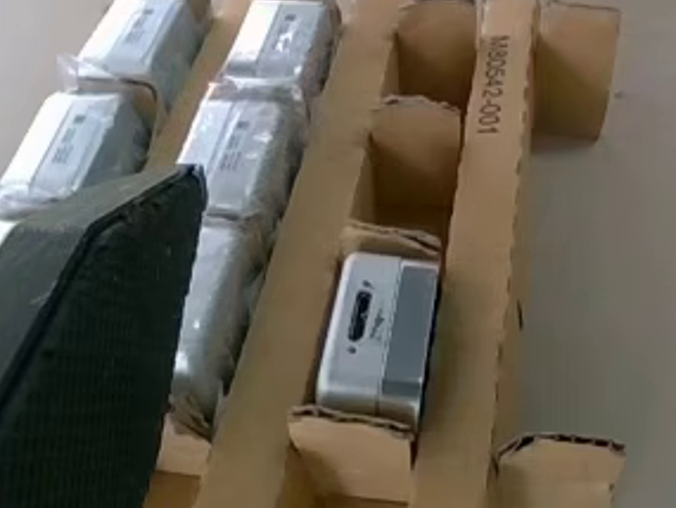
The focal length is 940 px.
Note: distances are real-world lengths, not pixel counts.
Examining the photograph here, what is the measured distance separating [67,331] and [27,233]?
0.013 meters

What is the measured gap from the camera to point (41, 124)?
0.256 metres

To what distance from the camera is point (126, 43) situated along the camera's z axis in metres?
0.273

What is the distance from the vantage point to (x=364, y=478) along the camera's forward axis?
211 mm

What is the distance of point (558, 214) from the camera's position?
279 millimetres

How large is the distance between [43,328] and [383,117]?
189mm

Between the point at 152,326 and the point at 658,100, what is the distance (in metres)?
0.253

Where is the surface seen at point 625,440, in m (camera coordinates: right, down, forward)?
(0.071, 0.046, 0.233)

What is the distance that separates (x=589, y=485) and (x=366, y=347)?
54 millimetres

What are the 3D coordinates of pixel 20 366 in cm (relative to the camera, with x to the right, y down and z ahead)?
(-2.1, 0.7, 6.7)

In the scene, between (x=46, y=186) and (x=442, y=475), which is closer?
(x=442, y=475)

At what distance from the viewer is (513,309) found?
0.236m

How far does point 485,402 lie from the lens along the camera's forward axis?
0.671 ft

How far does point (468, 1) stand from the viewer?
275 millimetres

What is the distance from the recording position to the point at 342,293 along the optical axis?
0.213m

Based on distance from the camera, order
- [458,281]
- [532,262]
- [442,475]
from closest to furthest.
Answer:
[442,475]
[458,281]
[532,262]

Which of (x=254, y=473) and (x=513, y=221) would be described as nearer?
(x=254, y=473)

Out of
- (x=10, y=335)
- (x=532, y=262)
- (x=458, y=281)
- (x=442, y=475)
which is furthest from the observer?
(x=532, y=262)

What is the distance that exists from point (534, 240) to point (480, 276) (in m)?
0.054

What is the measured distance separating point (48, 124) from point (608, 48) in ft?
0.520

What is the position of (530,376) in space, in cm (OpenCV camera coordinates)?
(5.0, 3.2, 24.8)

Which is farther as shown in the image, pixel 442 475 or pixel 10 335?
pixel 442 475

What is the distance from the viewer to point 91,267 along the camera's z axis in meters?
0.076
